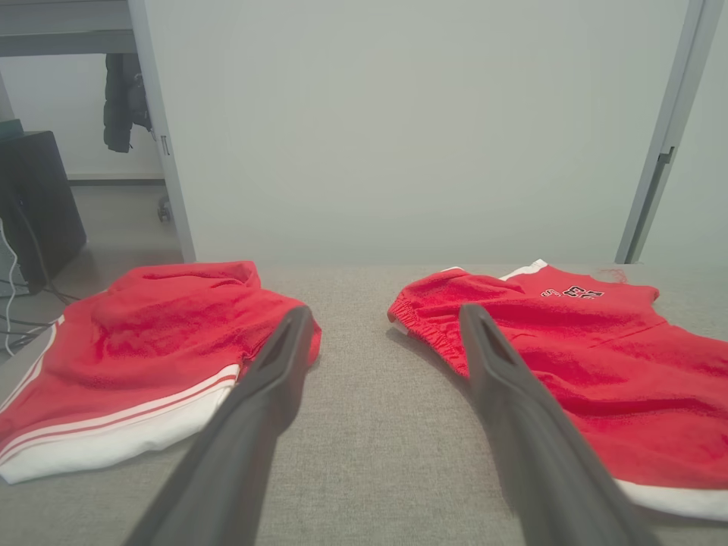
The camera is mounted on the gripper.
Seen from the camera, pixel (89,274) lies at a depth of 147.2 centimetres.
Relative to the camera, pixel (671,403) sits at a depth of 22.9 centimetres.
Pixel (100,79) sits 243.5 centimetres from the camera.
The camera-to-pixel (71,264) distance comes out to 154.5 centimetres.
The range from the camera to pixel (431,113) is 69.3 centimetres.
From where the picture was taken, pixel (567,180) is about 74.1 centimetres away.
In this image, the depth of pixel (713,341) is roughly 27.9 centimetres.
